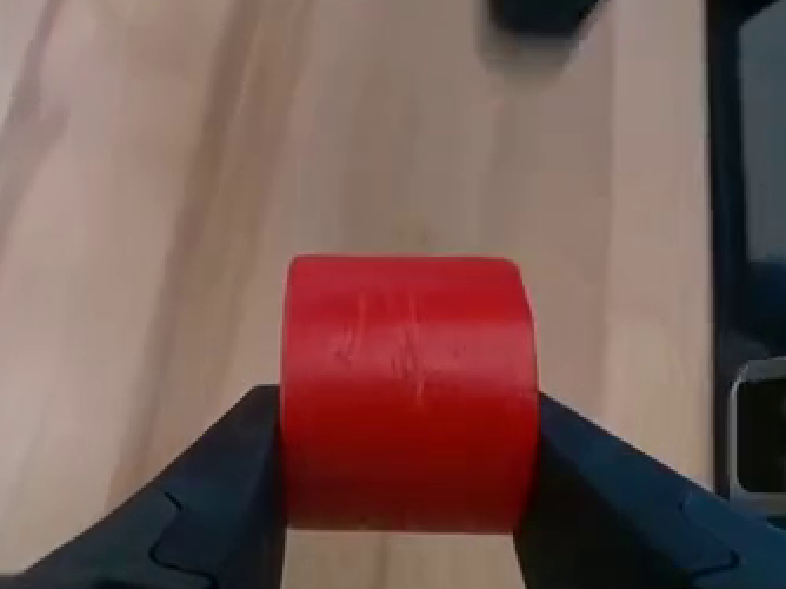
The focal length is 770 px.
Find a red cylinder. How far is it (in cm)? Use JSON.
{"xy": [405, 380], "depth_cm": 9.0}
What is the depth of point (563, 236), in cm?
24.8
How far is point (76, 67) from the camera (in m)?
0.205
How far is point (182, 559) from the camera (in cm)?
6.2
